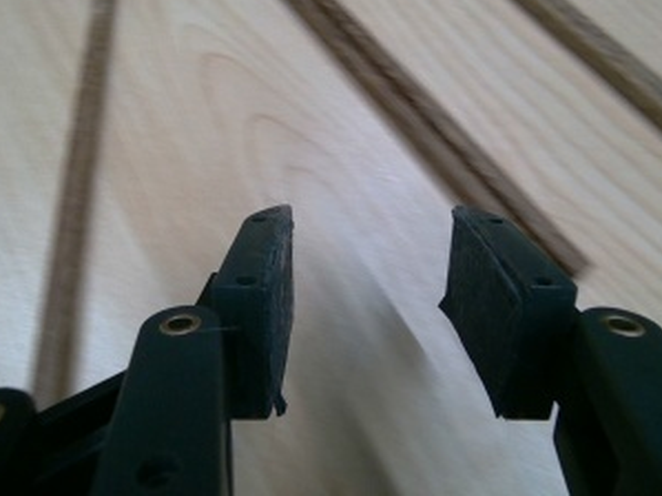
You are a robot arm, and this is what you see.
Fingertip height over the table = 15mm.
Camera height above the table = 119mm.
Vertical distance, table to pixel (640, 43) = 0mm.
